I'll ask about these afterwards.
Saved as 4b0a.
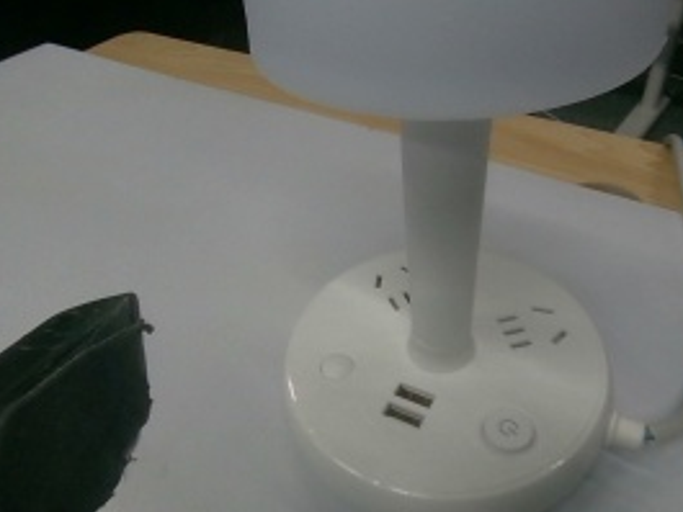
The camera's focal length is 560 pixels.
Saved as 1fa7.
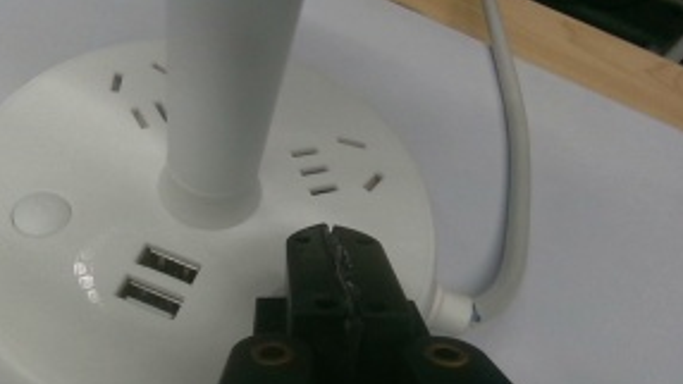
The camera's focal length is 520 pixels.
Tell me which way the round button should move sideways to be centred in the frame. Right.
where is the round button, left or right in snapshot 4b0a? Right.
